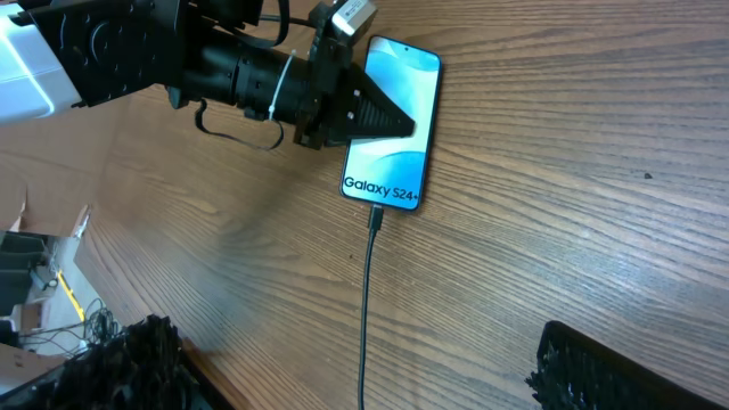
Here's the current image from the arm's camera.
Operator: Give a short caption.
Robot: Robot arm reaching over a phone
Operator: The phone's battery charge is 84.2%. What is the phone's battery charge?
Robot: The phone's battery charge is 84.2%.
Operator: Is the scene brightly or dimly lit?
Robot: Fairly brightly lit
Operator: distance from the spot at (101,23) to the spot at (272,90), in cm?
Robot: 11.4 cm
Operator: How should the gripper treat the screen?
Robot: Touch it gently, without pressing hard
